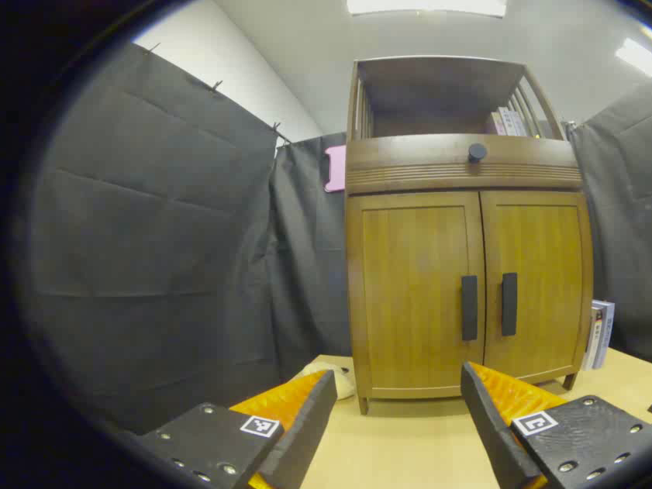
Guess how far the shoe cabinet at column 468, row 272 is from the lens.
405 millimeters
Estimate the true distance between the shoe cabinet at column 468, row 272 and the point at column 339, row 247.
786 millimeters
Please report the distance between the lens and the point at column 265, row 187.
1349 millimeters
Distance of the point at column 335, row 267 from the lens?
1163 millimeters
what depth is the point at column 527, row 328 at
328 millimeters
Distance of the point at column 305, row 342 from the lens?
1187 millimeters
